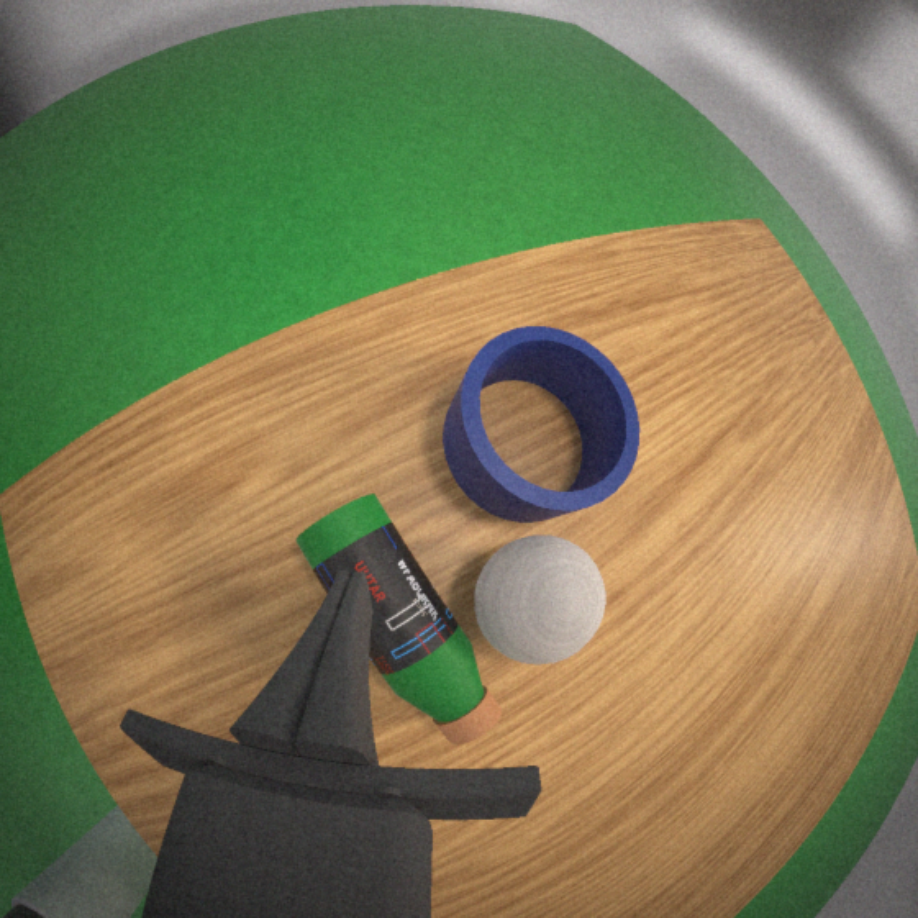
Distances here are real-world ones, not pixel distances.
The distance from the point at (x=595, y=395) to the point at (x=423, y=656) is 15.7 centimeters.
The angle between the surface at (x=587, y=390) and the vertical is 0°.
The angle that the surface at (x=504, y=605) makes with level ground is 52°.
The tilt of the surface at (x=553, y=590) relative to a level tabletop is 17°.
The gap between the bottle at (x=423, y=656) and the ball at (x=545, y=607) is 0.7 centimeters.
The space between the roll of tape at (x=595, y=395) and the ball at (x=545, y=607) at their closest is 1.0 centimeters.
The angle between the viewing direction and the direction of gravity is 19°.
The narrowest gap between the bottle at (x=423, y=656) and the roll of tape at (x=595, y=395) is 4.2 centimeters.
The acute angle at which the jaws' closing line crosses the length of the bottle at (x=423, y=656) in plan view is 57°.
